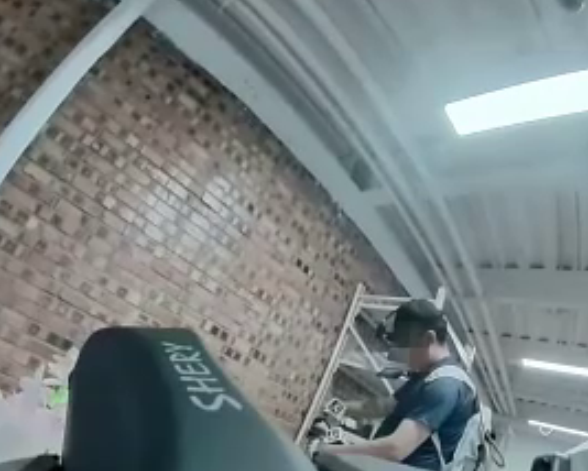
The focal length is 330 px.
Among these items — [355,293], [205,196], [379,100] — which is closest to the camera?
[205,196]

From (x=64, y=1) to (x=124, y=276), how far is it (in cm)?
128.1

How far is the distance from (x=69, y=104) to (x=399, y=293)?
2692 millimetres

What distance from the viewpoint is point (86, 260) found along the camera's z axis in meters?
1.102

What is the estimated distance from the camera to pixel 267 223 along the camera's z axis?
5.937ft

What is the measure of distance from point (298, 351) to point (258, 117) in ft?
4.434

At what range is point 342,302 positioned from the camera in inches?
88.71

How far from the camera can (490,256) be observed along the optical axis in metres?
3.065

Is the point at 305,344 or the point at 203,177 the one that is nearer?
the point at 203,177

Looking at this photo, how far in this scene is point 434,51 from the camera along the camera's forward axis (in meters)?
1.797

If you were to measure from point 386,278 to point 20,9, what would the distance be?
2.819m

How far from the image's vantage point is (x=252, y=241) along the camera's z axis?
67.67 inches

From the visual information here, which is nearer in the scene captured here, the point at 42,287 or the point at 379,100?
the point at 42,287

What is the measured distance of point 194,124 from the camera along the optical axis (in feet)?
5.040

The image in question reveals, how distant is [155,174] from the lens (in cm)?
136.0

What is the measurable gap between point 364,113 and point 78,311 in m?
1.784

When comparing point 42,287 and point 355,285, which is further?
point 355,285

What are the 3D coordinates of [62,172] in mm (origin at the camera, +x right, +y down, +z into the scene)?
(-859, -277, 1068)

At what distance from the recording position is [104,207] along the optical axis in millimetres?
1180

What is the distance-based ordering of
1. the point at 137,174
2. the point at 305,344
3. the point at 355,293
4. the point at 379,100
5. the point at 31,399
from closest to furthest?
the point at 31,399 → the point at 137,174 → the point at 379,100 → the point at 305,344 → the point at 355,293

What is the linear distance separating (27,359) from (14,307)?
8.32 inches

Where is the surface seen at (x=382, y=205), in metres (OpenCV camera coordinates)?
(0.684, -0.234, 2.693)

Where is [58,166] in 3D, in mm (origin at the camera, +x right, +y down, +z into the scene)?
(-872, -303, 1058)
